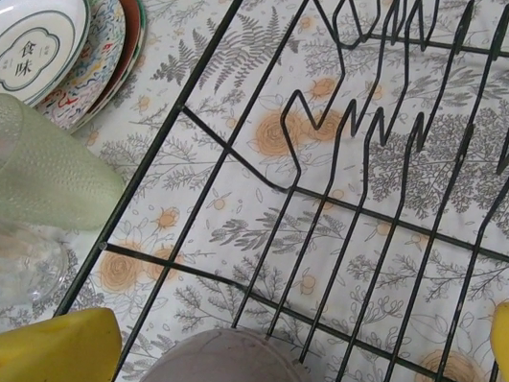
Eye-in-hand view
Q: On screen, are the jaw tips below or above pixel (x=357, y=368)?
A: above
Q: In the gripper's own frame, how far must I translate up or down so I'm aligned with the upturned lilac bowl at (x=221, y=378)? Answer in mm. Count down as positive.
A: 94
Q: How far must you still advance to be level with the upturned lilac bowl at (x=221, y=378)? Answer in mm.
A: 56
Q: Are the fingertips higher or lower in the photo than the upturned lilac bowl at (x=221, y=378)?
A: higher
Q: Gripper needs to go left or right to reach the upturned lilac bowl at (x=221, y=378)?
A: left
